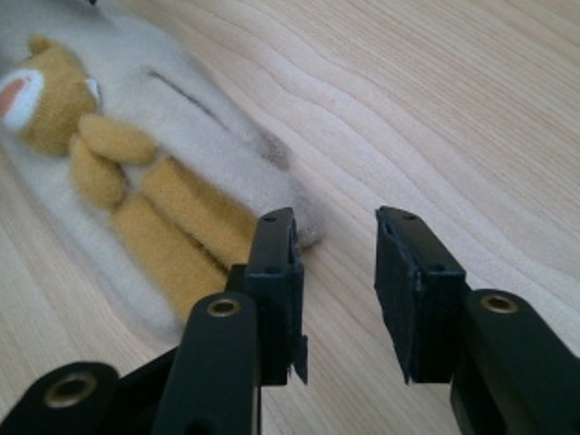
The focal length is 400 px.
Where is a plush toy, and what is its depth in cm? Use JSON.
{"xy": [156, 171], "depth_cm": 15.1}
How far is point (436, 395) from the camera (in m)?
0.145
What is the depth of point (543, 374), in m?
0.054
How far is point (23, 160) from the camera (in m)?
0.172
